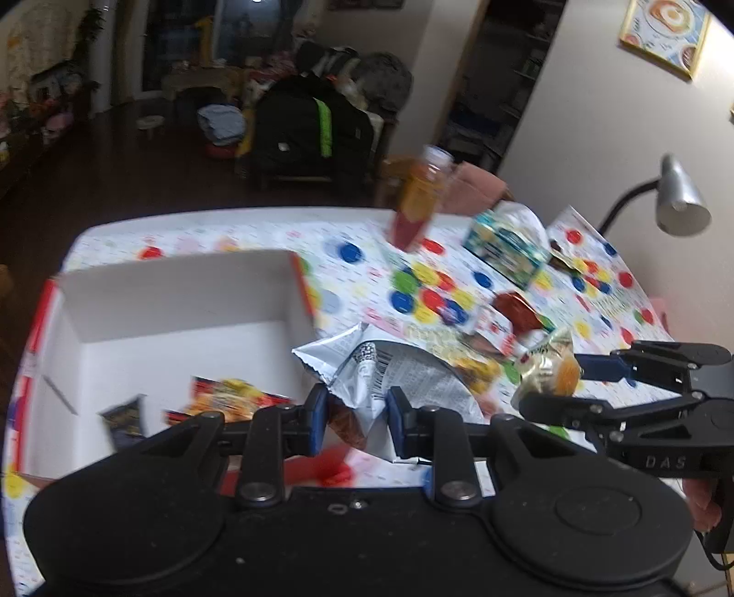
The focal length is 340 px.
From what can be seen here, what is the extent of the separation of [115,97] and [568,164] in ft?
15.791

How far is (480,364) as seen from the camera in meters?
0.412

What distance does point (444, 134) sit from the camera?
10.236ft

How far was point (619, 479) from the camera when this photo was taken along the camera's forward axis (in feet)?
0.165

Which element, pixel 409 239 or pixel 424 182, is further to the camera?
pixel 409 239

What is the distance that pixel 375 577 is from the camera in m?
0.041

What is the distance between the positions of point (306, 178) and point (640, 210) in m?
1.757

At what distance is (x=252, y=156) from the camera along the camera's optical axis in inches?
68.21

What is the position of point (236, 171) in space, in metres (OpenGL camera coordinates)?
(-0.843, 0.961, -2.076)

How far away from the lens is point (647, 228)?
2.377ft

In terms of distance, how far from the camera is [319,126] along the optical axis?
1683 mm

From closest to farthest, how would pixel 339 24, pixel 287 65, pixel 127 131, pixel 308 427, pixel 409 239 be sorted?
1. pixel 308 427
2. pixel 409 239
3. pixel 127 131
4. pixel 339 24
5. pixel 287 65

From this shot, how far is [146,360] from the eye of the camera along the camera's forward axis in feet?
1.096

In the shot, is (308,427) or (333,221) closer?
(308,427)

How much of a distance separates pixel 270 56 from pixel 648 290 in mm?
4540

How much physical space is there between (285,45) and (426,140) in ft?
9.862

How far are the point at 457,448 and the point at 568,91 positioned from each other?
4.399 feet

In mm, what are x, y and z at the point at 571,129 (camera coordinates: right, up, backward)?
(737, 639, -902)

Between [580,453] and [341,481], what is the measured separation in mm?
281

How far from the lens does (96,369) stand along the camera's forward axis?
305 mm

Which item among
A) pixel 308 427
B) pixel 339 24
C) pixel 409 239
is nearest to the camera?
pixel 308 427

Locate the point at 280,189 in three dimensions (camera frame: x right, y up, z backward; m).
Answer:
(-0.506, 0.782, -2.034)

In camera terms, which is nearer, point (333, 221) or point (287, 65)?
point (333, 221)
